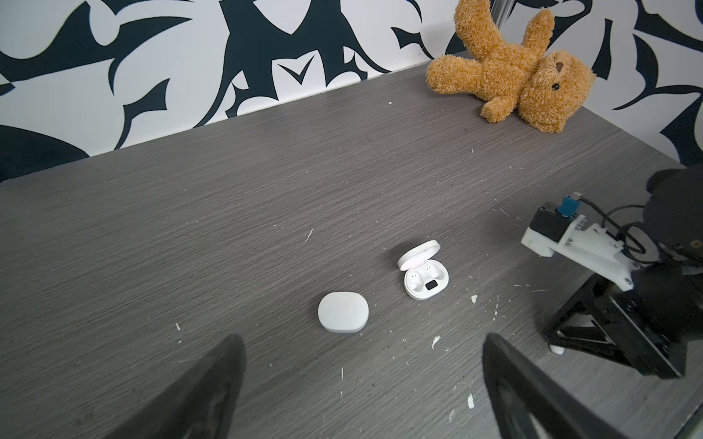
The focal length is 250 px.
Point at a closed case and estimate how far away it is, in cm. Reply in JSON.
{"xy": [343, 312], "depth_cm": 28.7}
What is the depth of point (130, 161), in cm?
45.6
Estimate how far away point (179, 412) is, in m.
0.063
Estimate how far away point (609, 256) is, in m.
0.229
